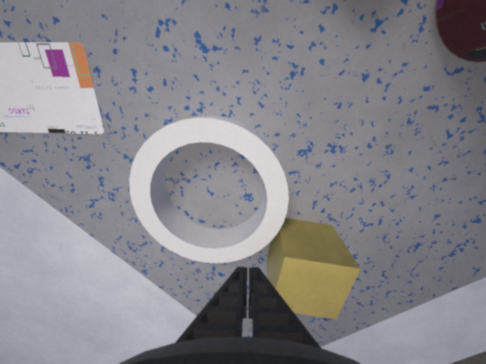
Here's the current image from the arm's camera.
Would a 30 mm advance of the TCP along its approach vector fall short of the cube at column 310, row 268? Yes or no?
no
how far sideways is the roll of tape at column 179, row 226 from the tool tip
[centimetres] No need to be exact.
left 5 cm
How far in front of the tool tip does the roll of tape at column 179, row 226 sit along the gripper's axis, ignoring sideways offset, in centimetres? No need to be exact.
approximately 5 cm
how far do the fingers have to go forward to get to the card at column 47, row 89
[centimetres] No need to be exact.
approximately 6 cm
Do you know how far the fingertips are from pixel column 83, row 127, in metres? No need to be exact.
approximately 0.15 m
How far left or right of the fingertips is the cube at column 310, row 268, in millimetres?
right 37 mm
